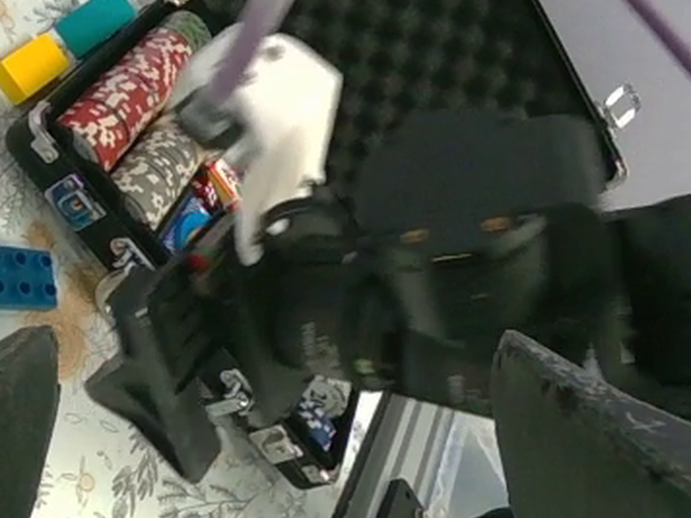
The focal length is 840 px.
Query: Any idea how far the spot at pixel (528, 476) is from the spot at pixel (321, 414) (m)? Round it.
Result: Around 0.43 meters
Query: Any idea how far the spot at pixel (445, 66) is from the spot at pixel (327, 37) (m)? Round it.
Result: Around 0.09 meters
Query: Any idea how far the spot at pixel (154, 51) is from the spot at pixel (220, 272) (m)? Round it.
Result: Around 0.26 meters
Query: what is distance of the spot at pixel (220, 272) to the camera
In m, please. Round it.
Result: Around 0.31 meters
Query: Report the depth value at the spot at pixel (624, 497). In m, please. Round it.
Result: Around 0.09 meters
